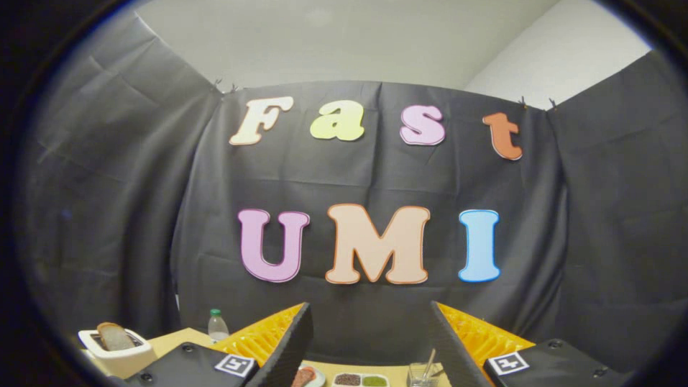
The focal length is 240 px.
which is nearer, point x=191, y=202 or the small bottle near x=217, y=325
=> The small bottle near x=217, y=325.
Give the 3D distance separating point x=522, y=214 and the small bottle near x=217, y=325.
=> Approximately 112.5 cm.
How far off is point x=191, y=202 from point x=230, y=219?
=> Approximately 25.5 cm.
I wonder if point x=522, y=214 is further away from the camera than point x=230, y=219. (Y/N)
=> N.
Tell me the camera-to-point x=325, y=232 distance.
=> Approximately 78.0 cm.
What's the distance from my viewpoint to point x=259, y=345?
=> Approximately 8.3 cm.
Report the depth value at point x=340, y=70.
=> Approximately 203.2 cm.
